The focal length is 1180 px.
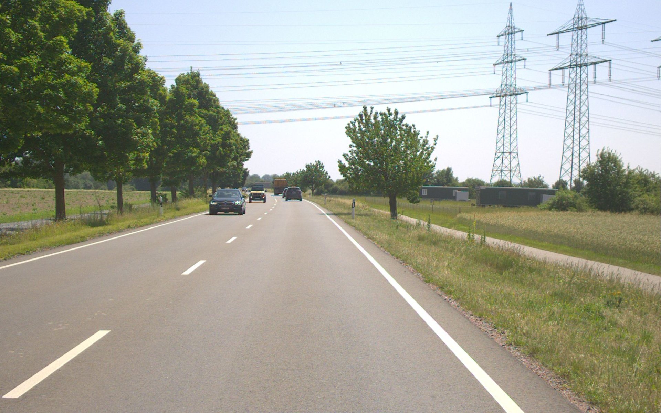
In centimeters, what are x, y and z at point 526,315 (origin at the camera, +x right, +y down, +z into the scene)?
(240, 136, 1432)

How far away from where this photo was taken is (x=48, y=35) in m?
31.4

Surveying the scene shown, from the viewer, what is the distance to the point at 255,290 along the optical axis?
1756cm

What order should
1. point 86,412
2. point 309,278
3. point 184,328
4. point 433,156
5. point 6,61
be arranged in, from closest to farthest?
point 86,412
point 184,328
point 309,278
point 6,61
point 433,156

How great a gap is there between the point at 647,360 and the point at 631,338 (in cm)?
246

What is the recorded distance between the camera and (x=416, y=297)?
654 inches

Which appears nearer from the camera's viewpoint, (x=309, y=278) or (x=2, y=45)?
(x=309, y=278)

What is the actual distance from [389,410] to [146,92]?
39.5m

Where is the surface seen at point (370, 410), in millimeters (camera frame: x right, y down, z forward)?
(294, 1432, 8163)

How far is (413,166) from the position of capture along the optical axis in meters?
69.5

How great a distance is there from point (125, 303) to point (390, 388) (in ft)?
23.5

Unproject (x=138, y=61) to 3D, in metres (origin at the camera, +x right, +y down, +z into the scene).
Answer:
(-7.43, -5.47, 46.16)

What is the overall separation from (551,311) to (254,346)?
4667 millimetres

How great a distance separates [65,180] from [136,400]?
40.3 meters

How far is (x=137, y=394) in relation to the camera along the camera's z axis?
8740 mm

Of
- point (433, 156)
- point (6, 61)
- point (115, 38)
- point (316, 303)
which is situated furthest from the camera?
point (433, 156)

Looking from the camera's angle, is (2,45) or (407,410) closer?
(407,410)

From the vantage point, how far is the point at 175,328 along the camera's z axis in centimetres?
1271

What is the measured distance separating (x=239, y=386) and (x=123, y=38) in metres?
38.9

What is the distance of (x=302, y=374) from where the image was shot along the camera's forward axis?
968cm

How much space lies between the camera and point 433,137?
232 ft

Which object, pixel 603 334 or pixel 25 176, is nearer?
pixel 603 334

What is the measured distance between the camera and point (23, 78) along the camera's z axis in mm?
30681
